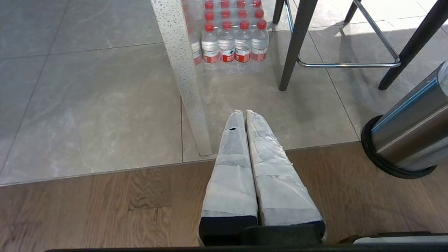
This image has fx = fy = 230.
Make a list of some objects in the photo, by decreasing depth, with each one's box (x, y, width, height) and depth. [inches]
dark bar stool: [273, 0, 175, 91]; 32.8 in
clear plastic water bottle: [218, 21, 17, 52]; 32.7 in
clear plastic water bottle: [254, 9, 10, 10]; 32.5 in
clear plastic water bottle: [204, 10, 10, 12]; 32.4 in
clear plastic water bottle: [221, 9, 10, 11]; 32.4 in
clear plastic water bottle: [251, 20, 18, 51]; 32.3 in
clear plastic water bottle: [238, 9, 9, 11]; 32.3 in
clear plastic water bottle: [201, 22, 18, 48]; 32.0 in
clear plastic water bottle: [235, 20, 16, 51]; 32.0 in
metal trash can: [361, 62, 87, 117]; 23.9 in

